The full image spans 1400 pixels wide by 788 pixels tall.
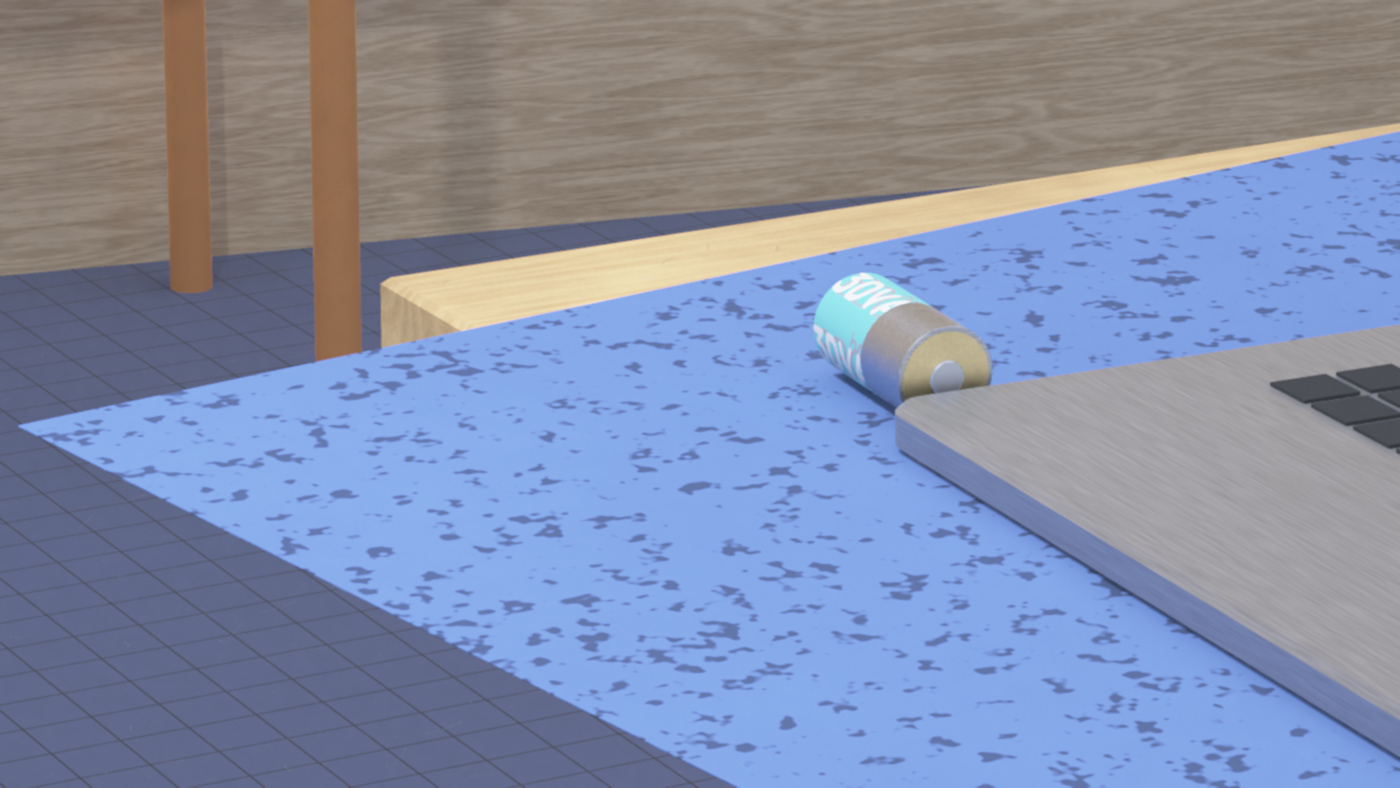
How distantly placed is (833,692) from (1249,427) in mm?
179

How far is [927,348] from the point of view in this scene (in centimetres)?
135.5

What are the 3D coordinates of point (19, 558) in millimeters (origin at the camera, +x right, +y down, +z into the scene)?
(-390, 94, 3173)

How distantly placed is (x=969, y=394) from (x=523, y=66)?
2452 millimetres

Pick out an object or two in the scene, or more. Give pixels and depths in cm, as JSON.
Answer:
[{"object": "battery", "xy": [897, 341], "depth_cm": 135.9}]

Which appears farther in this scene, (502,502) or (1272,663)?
(502,502)

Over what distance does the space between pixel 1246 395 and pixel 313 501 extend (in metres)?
0.229

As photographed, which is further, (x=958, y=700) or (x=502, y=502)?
(x=502, y=502)

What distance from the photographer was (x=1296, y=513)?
4.155ft

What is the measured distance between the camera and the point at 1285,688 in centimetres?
119.2

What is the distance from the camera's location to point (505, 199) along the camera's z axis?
3.809 metres

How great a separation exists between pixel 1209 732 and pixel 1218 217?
393 mm

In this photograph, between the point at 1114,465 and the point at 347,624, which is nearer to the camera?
the point at 1114,465

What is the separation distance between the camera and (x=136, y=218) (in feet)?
12.227

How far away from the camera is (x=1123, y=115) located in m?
3.942

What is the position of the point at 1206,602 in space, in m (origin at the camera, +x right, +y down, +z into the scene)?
(0.111, 0.046, 1.215)

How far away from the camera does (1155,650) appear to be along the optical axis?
3.988 feet

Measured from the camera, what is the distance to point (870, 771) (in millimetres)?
1148
